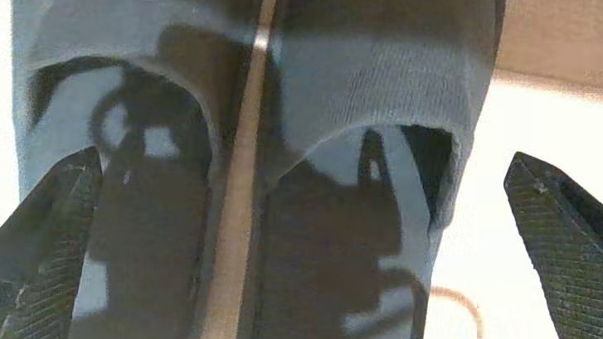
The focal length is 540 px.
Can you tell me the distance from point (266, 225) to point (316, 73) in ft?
0.236

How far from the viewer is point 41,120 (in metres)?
0.217

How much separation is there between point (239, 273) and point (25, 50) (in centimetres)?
13.2

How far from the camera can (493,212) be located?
0.902ft

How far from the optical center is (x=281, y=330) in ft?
0.776

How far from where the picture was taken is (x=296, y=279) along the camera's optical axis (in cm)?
24.2

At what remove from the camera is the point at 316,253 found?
0.805ft

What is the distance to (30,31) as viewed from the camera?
209 millimetres

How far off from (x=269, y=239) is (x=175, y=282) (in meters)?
0.046

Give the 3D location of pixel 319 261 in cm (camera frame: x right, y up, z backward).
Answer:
(0.7, -4.3, -24.5)

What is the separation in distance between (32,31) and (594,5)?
0.935ft

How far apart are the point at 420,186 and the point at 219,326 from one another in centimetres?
11.4

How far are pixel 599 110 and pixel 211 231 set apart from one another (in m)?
0.218

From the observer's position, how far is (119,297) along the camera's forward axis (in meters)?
0.218

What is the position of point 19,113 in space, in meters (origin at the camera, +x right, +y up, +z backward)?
(-0.118, 0.023, -0.214)

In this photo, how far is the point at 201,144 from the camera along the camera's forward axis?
0.766 ft

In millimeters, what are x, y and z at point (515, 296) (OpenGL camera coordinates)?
(108, -65, -276)

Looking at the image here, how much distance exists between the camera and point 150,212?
0.739 ft

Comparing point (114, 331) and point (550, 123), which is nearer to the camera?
point (114, 331)
